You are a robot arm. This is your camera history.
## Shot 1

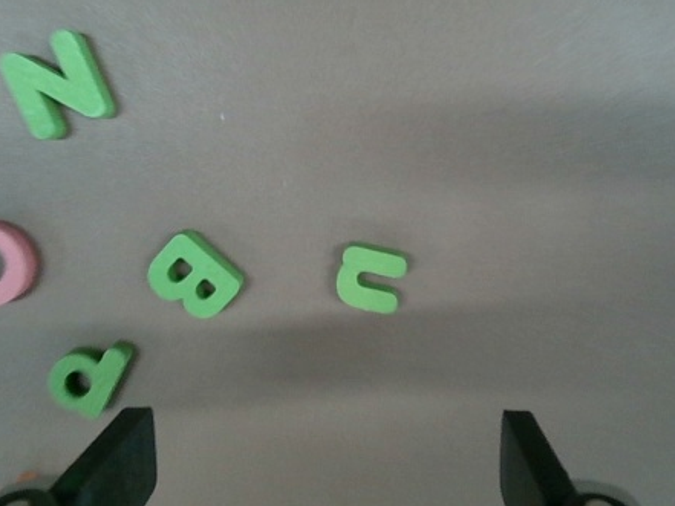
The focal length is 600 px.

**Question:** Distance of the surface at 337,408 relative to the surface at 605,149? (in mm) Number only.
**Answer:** 146

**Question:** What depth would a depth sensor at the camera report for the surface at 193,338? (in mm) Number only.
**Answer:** 239

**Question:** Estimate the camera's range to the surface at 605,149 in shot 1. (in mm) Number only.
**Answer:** 215

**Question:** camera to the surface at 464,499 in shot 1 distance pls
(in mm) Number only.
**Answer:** 254

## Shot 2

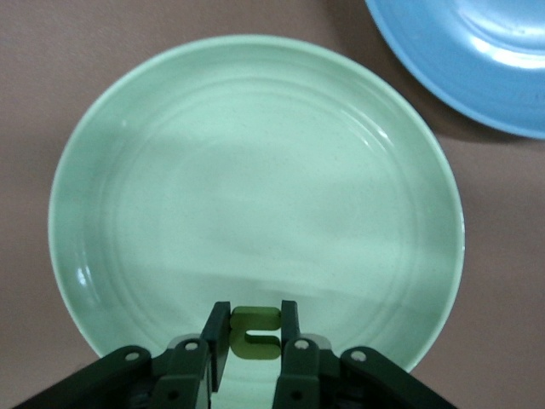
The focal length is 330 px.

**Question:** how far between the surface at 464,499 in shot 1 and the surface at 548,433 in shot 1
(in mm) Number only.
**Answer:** 46

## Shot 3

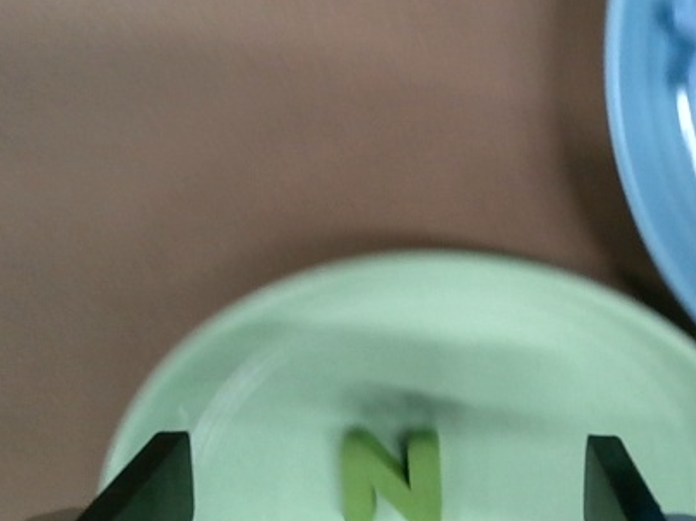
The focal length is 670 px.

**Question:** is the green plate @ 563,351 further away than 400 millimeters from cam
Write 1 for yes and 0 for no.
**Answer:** 0

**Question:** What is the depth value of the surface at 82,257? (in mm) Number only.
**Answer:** 211

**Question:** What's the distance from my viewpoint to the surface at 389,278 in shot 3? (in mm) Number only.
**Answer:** 173

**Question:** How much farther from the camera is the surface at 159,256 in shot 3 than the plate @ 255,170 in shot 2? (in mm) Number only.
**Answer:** 37

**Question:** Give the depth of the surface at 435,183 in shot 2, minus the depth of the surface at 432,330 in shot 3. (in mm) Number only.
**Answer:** -43

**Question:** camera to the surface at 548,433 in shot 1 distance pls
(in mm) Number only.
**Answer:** 245

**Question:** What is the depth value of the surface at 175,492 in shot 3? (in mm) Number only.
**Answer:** 151

